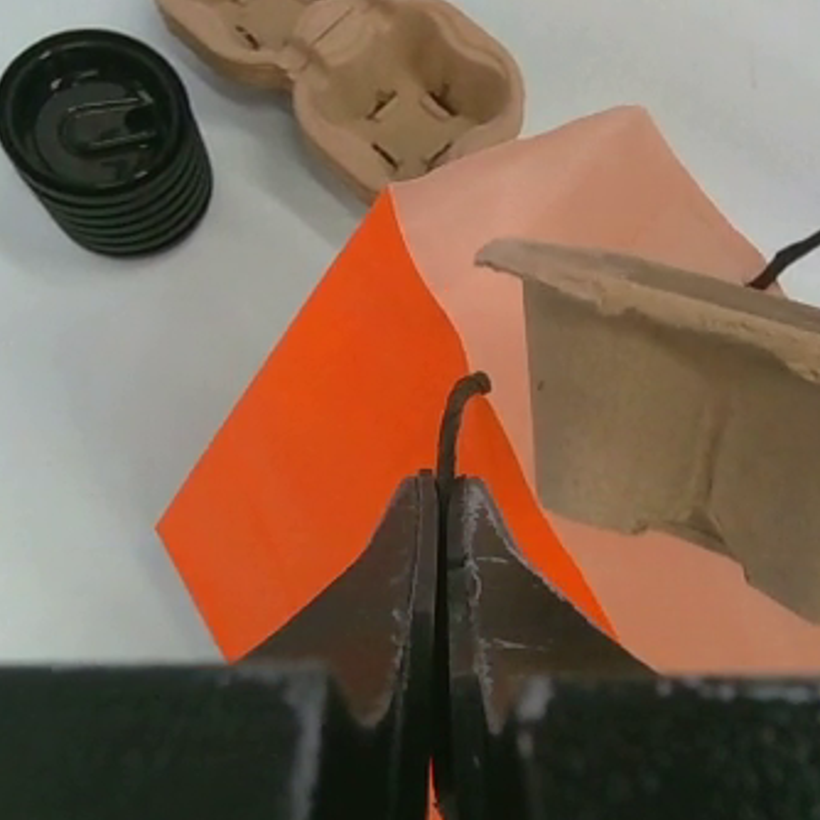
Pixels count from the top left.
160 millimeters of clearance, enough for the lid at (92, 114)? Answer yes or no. Yes.
